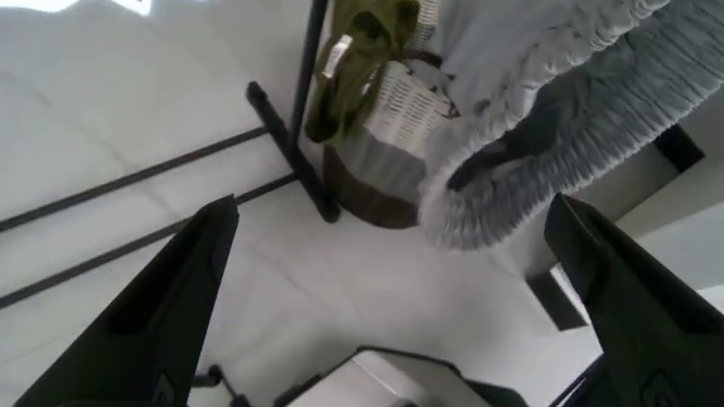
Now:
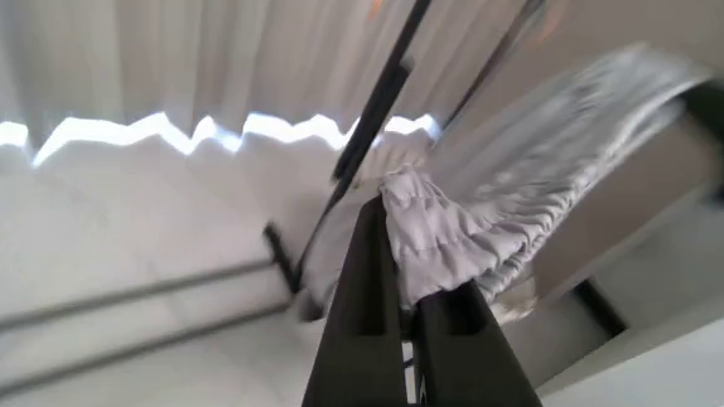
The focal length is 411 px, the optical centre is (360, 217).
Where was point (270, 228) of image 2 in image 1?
[254, 88]
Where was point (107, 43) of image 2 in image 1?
out of view
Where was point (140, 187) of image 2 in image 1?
[87, 58]
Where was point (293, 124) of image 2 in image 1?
out of view
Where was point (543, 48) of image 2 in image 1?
out of view
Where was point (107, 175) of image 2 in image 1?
[43, 49]
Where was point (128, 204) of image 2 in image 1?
[76, 82]
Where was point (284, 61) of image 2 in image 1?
out of view
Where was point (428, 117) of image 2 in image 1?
out of view
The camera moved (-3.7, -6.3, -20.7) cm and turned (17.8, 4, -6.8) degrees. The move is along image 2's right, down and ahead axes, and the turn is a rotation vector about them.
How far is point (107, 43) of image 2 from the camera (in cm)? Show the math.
Same point in image 1: out of view, so can't triangulate
Depth ~ 105.8 cm
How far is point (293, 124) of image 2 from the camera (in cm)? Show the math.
Same point in image 1: out of view, so can't triangulate
Depth ~ 161.5 cm
